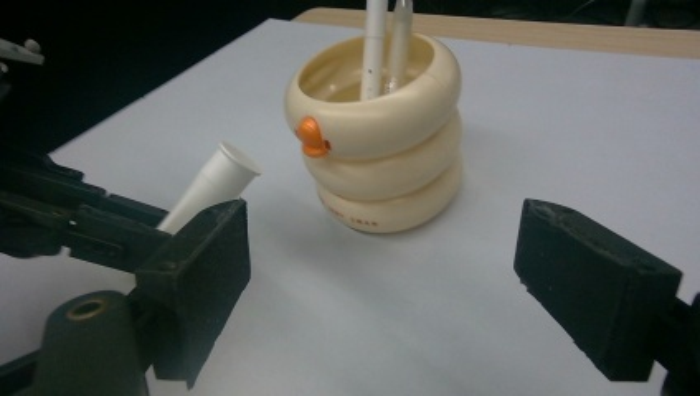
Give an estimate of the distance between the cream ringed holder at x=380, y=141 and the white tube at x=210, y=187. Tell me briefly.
Roughly 89 mm.
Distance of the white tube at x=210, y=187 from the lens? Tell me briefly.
Somewhere near 183 mm.
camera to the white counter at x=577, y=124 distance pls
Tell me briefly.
That's 268 mm.
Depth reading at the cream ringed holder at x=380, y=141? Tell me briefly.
I'd say 177 mm.
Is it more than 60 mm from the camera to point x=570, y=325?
Yes.
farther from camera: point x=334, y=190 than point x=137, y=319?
Yes.
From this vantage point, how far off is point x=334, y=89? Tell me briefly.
Around 243 mm.
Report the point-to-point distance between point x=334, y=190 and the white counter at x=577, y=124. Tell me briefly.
My estimate is 195 mm.
